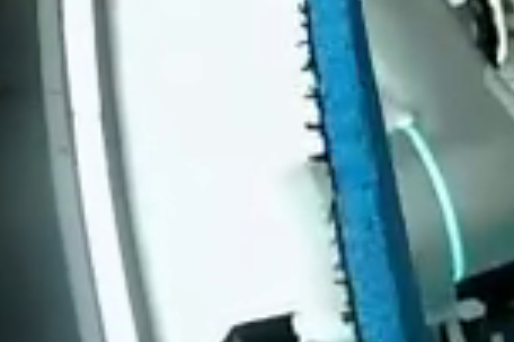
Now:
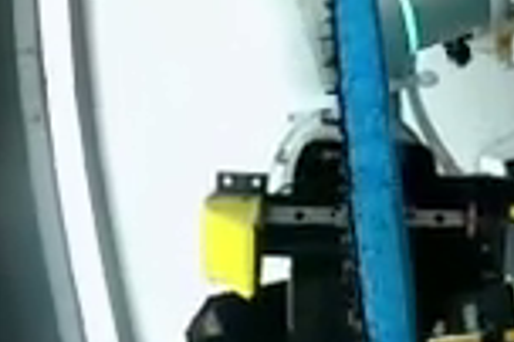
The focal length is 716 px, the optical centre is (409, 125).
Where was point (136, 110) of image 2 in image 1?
[164, 140]
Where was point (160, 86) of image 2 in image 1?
[187, 117]
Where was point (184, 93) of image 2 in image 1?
[211, 124]
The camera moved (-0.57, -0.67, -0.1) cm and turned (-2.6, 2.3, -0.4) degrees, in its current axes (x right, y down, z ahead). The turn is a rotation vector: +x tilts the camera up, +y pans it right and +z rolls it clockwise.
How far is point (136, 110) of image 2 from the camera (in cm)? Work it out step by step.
In image 1: (164, 140)
Lens distortion: too large to triangulate
Depth ≈ 313.2 cm
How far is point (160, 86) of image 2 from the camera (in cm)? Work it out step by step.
In image 1: (187, 117)
Lens distortion: too large to triangulate
Depth ≈ 313.4 cm
